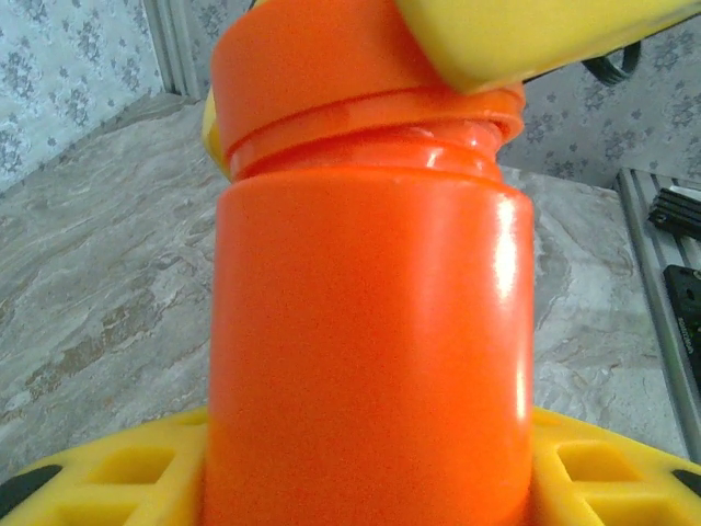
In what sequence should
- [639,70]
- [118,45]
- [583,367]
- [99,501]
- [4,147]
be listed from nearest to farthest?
[99,501] < [583,367] < [4,147] < [639,70] < [118,45]

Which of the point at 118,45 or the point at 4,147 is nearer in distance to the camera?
the point at 4,147

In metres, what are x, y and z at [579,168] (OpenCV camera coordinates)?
(0.346, -0.147, 0.659)

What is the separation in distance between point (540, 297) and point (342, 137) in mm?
436

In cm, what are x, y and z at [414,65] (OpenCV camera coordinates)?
(0.7, -2.4, 5.2)

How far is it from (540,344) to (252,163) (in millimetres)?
399

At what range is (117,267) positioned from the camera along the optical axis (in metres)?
0.424

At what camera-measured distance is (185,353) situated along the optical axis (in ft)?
1.197

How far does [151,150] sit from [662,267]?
25.56 inches

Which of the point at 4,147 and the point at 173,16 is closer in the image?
the point at 4,147

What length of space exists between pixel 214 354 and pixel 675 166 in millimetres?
754

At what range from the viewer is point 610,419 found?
354 millimetres

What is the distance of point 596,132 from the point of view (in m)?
0.615

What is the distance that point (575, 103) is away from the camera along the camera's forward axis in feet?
1.957

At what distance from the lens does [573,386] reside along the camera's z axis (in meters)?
0.373

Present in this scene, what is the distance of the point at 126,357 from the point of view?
0.358 meters

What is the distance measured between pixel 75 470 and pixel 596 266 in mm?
526

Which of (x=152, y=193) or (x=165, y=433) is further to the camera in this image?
(x=152, y=193)

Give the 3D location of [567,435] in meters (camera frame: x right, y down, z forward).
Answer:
(0.035, 0.028, 0.070)

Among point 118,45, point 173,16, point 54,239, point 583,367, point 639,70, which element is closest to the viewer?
point 583,367

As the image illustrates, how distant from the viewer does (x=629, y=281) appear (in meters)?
0.471

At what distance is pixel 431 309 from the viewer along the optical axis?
0.053m

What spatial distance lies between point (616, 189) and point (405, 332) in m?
0.718
